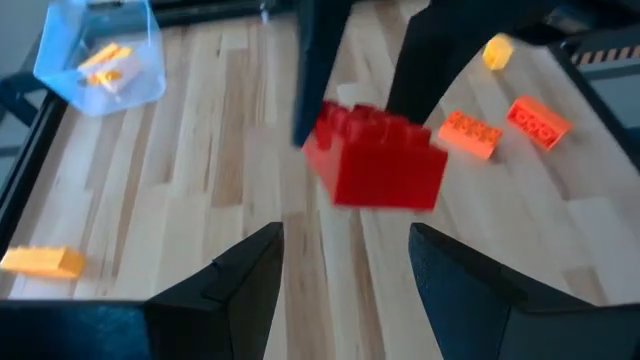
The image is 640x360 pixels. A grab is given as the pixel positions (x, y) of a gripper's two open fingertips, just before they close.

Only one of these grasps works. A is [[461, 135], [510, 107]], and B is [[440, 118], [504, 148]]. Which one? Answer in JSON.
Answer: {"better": "B", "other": "finger_hits_object"}

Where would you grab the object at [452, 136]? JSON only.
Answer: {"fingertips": [[442, 152], [490, 121]]}

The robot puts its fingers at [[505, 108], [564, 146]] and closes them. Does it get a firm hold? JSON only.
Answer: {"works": true}

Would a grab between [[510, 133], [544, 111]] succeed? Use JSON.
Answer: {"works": true}

